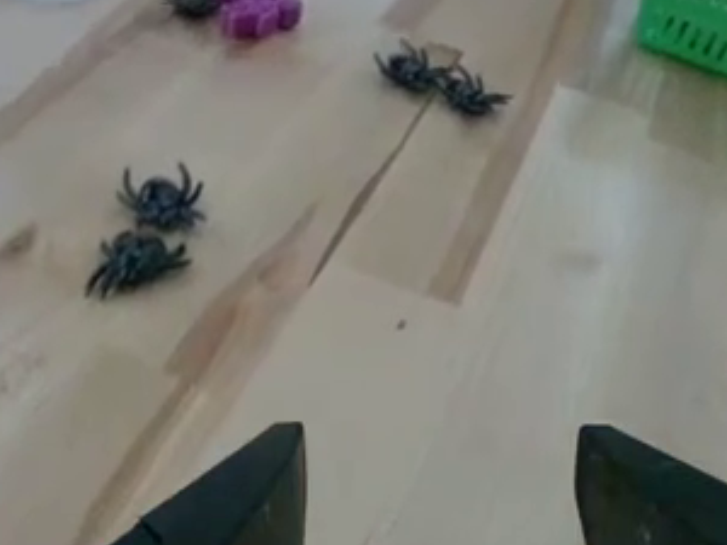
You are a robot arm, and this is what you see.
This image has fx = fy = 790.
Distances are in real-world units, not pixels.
The distance from the point at [519, 538] to the point at [466, 291] is 84 millimetres.
Along the camera's viewing axis, the point at [466, 291] is 249 millimetres out.
Of the point at [292, 350] and the point at [614, 44], the one nearer the lens is the point at [292, 350].
